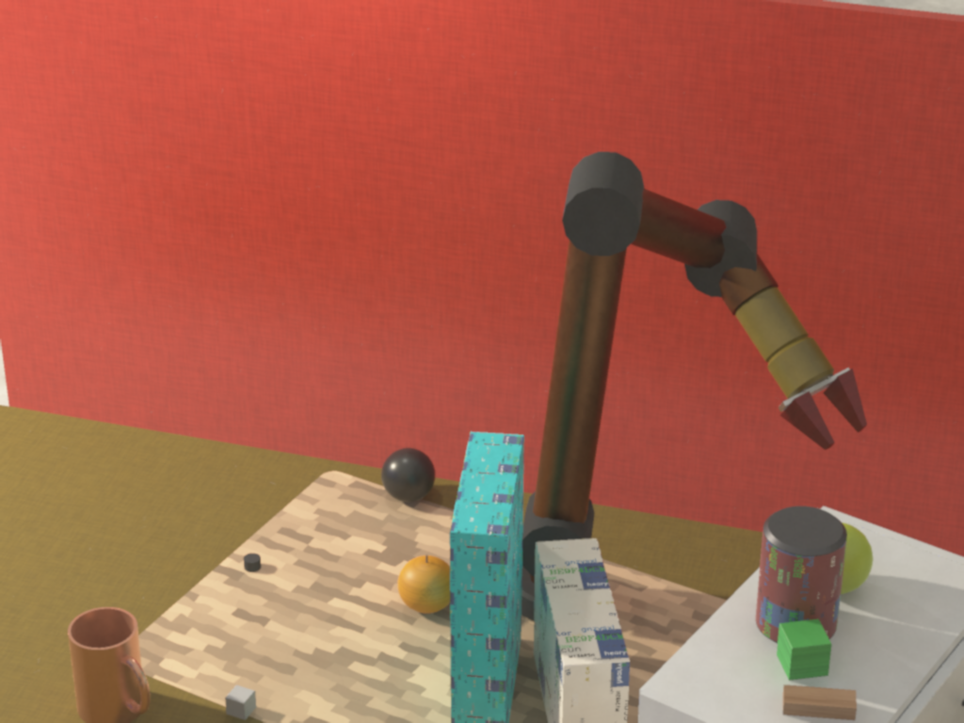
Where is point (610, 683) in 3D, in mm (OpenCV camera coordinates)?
(129, 323, 2155)

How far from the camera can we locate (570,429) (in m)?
2.32

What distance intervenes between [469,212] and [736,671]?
0.96m

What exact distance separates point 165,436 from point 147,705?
589 millimetres

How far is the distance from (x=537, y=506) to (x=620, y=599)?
0.565 feet

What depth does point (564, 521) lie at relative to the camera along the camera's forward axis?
2383 mm

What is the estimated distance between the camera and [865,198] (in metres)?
2.55

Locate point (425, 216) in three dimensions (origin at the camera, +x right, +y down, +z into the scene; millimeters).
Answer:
(-73, -184, 2741)

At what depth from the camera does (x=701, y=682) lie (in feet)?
6.22

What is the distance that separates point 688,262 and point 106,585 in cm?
77.5

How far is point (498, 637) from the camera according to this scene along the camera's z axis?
218.4 centimetres

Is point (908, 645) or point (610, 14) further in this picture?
point (610, 14)

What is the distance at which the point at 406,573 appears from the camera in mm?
2433

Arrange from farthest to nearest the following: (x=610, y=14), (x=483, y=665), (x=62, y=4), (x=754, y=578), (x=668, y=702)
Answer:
1. (x=62, y=4)
2. (x=610, y=14)
3. (x=483, y=665)
4. (x=754, y=578)
5. (x=668, y=702)

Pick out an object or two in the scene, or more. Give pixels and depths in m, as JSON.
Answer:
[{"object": "box", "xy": [578, 635], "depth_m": 2.177}]

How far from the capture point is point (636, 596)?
2.48 metres

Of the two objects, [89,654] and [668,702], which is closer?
[668,702]

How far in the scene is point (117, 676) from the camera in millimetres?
2254
